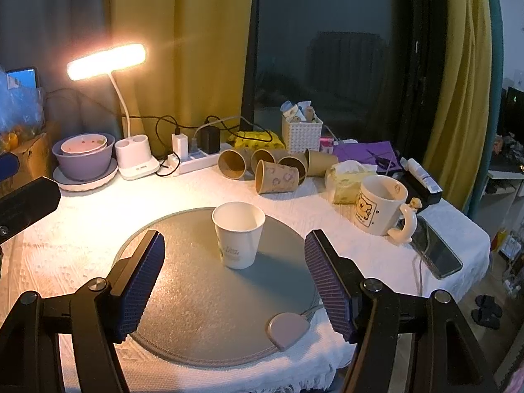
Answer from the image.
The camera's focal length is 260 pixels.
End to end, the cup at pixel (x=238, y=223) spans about 9.9 cm.
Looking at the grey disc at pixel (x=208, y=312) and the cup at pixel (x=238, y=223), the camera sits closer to the grey disc.
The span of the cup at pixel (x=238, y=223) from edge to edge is 5.8 cm.
